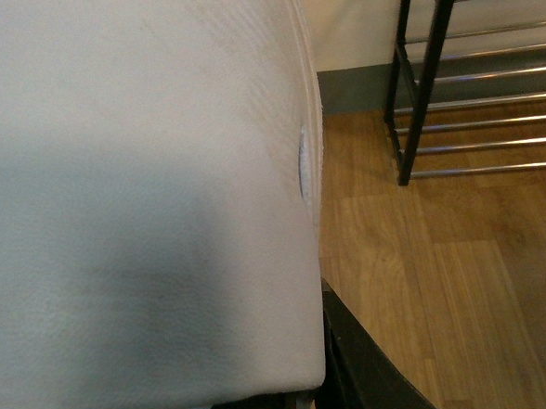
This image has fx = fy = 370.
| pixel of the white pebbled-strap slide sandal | (137, 190) |
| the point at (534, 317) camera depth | 21.7 inches |
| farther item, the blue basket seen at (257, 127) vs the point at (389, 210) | Not visible |
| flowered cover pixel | Not found |
